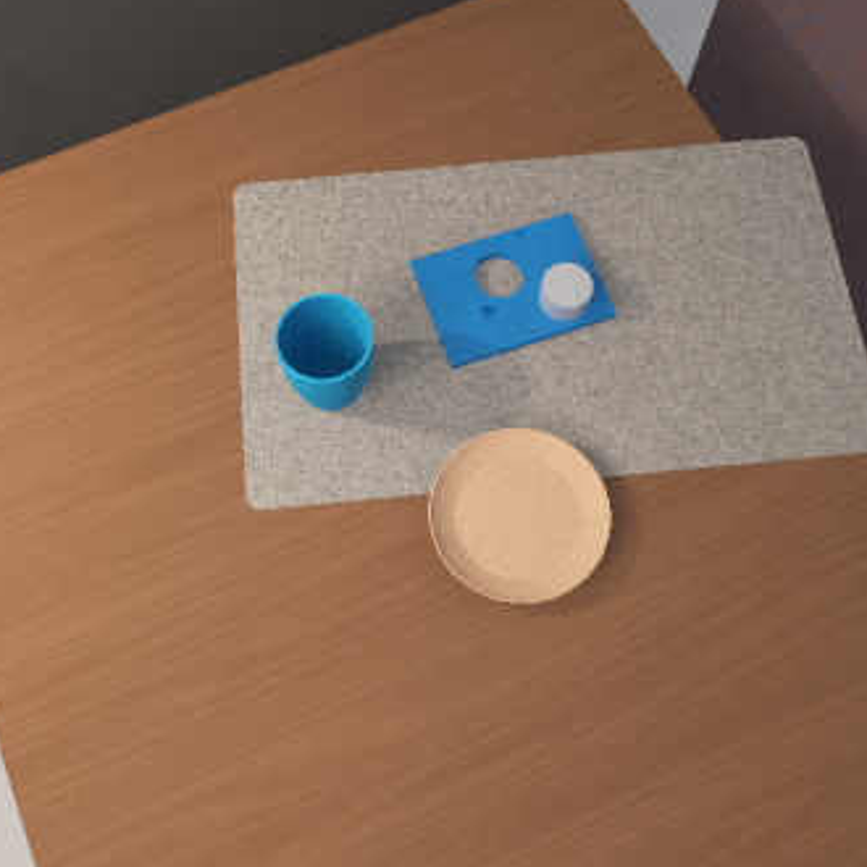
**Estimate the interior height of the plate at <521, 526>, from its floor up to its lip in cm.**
1.3

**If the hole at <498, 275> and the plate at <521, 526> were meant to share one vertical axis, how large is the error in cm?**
24.5

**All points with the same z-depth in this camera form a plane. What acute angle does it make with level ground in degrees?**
21

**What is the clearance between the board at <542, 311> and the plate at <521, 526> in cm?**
7.8

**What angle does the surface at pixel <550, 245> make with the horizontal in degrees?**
0

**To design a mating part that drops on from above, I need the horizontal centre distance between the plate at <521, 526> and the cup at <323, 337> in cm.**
21.8

